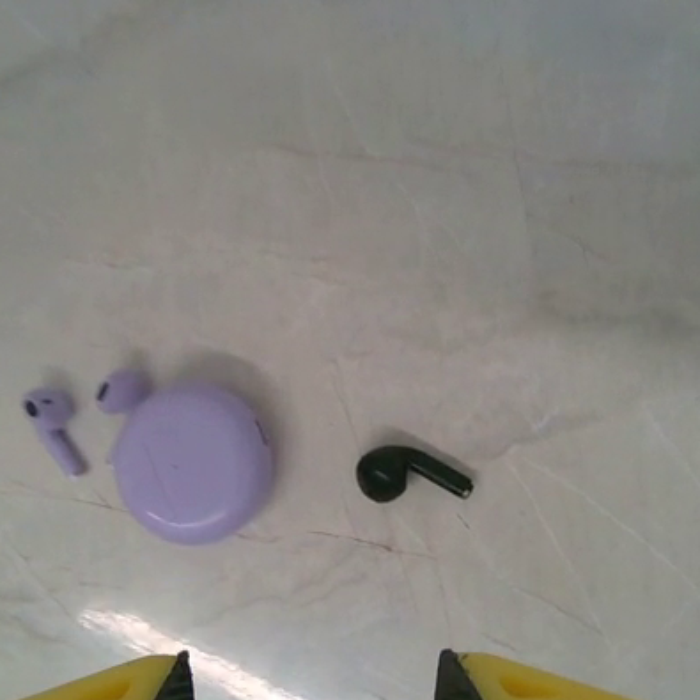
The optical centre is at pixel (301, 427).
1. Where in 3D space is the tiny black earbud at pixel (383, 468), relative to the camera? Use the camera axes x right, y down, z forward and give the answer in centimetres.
(2.3, 1.2, 19.7)
